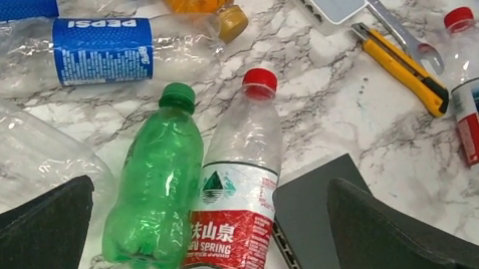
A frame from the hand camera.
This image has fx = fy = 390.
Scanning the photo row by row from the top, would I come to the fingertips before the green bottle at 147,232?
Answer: Yes.
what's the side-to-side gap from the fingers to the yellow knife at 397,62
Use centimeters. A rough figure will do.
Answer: Roughly 20 cm right.
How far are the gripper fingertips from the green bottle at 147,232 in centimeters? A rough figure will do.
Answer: 13 cm.
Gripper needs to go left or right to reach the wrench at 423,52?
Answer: Right!
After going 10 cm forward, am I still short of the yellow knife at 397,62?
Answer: yes
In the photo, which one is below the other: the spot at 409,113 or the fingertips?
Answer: The fingertips appear below the spot at 409,113 in the photo.
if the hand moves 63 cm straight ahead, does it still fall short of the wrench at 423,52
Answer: no
